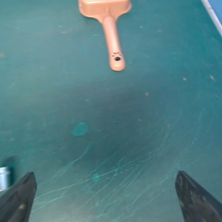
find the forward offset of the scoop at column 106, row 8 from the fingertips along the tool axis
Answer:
about 21.5 cm
